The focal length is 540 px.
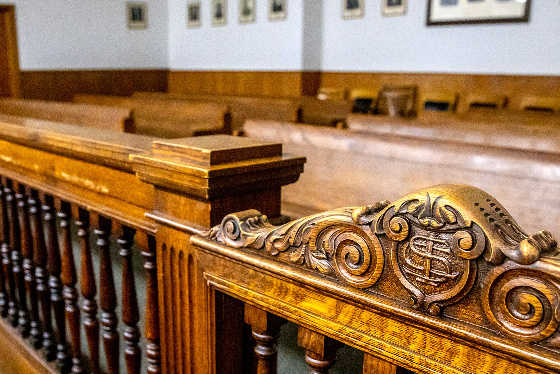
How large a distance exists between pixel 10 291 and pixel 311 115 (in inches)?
134

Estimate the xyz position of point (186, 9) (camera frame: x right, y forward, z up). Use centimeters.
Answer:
(-162, 951, 306)

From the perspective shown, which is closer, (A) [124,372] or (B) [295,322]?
(B) [295,322]

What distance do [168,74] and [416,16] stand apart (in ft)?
15.3

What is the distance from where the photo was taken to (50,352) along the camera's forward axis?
1.51 meters

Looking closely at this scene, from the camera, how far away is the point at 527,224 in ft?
5.65

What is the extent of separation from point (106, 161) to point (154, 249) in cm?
21

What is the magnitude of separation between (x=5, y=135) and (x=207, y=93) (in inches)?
296

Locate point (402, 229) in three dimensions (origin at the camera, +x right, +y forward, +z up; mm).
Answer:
(114, 514, -40)

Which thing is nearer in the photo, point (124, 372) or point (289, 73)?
point (124, 372)

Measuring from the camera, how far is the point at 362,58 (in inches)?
310

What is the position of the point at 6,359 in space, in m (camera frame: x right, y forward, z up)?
(-0.90, 1.71, -0.56)

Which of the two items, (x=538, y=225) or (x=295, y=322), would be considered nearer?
(x=295, y=322)

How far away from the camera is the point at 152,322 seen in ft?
3.40

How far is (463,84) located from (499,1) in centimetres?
100

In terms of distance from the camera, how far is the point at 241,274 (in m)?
0.73

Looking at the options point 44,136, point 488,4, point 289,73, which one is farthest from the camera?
point 289,73

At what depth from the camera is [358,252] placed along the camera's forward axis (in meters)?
0.57

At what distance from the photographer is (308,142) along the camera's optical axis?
2.37 m

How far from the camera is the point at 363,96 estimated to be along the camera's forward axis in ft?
24.9

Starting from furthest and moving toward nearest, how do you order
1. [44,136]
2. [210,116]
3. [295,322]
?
[210,116] > [44,136] > [295,322]

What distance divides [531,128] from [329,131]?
83 cm

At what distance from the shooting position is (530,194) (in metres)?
1.73
